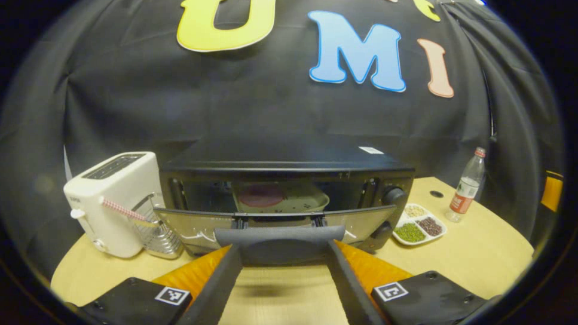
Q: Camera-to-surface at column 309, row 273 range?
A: 10.2 inches
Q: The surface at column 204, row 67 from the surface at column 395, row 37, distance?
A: 28.4 inches
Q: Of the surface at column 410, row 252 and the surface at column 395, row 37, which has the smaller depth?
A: the surface at column 410, row 252
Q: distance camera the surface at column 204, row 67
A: 18.3 inches
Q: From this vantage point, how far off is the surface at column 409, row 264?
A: 9.9 inches
